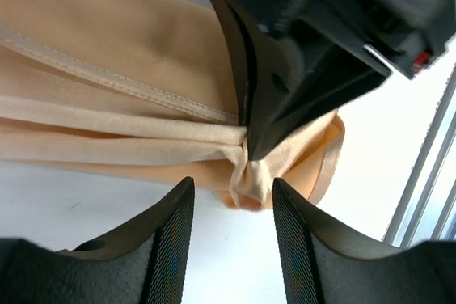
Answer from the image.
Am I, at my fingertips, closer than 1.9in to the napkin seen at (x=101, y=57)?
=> No.
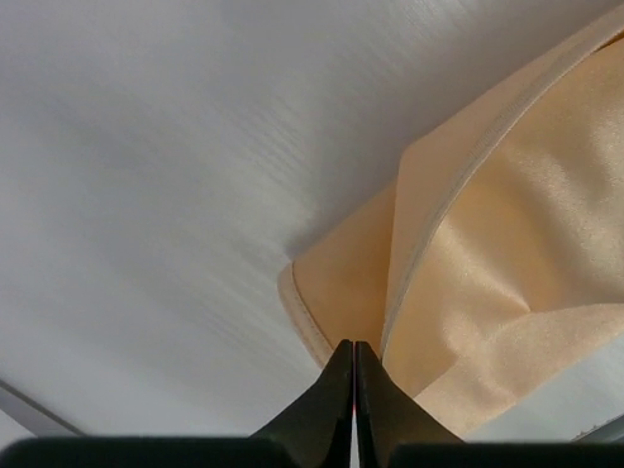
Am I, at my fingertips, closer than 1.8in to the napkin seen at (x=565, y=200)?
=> No.
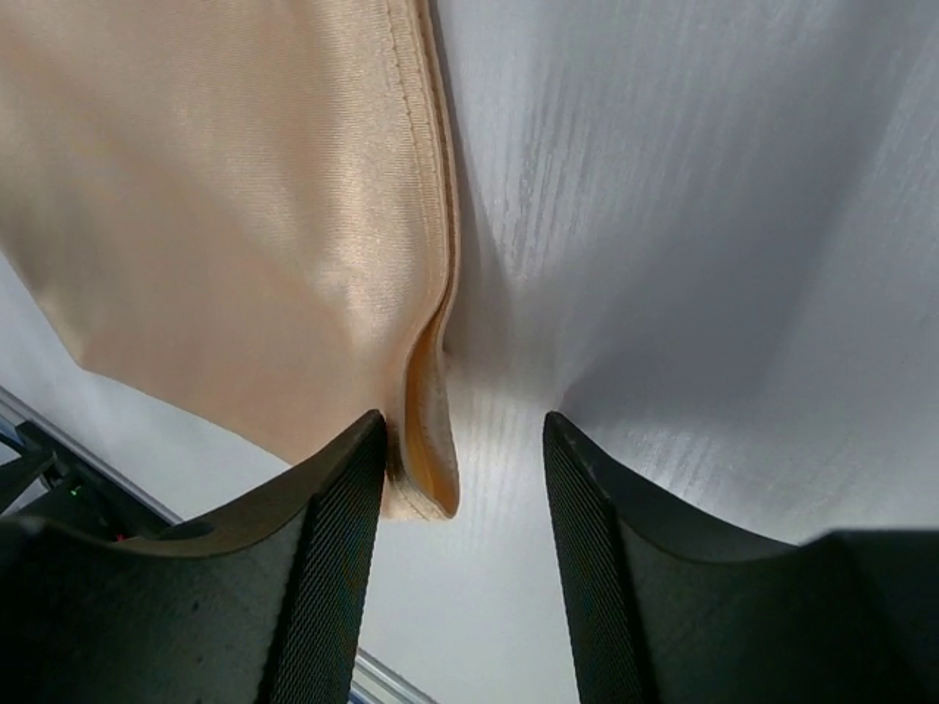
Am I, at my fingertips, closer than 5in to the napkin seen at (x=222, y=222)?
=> Yes.
